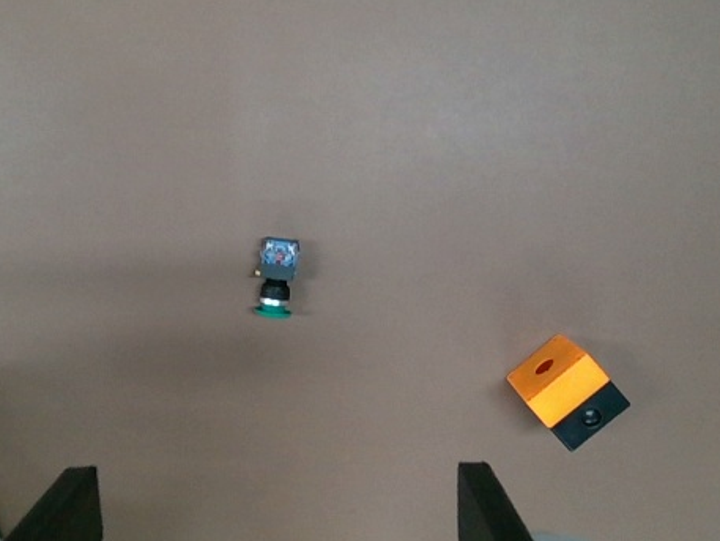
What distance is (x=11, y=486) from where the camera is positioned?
64.8cm

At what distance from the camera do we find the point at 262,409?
641 mm

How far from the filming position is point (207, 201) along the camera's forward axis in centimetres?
60.3

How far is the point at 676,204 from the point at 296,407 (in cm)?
43.2

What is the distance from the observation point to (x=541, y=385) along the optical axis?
0.58 meters

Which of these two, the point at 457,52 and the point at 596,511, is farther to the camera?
the point at 596,511

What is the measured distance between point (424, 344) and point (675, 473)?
0.30 metres

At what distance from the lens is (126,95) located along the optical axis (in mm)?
583

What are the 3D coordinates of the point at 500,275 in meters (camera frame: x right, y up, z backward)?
(0.140, -0.004, -0.624)

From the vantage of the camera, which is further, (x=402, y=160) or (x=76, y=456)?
(x=76, y=456)

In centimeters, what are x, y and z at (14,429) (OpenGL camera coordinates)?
(-37.4, -17.3, -63.7)

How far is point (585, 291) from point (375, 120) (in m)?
0.27

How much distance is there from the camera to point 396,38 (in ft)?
1.91

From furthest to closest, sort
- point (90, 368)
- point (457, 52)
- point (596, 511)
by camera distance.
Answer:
point (596, 511), point (90, 368), point (457, 52)

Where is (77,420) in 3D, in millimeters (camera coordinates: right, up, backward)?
(-303, -161, -637)

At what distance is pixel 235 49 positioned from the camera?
578 millimetres

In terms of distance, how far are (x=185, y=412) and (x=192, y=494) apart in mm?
94

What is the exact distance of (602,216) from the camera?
61.6 cm

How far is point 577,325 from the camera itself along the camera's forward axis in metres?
0.64

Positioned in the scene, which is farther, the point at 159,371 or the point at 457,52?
the point at 159,371

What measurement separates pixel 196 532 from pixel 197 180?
38.3 cm

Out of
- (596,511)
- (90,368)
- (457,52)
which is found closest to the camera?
(457,52)

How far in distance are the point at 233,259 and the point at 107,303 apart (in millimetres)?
141
